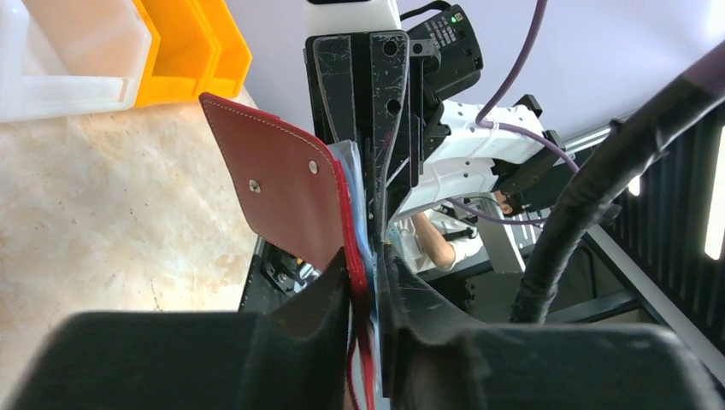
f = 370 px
> Determine the distance from the point at <293, 264> to the point at <475, 283>. [cm] Return JSON.
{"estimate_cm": 450.2}
> Determine the distance from the point at <397, 127> to the point at <132, 207>. [cm] Return JSON.
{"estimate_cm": 25.4}
> Determine the distance from the point at <266, 91> to the point at <586, 295>. [cm] Return JSON.
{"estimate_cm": 456.2}
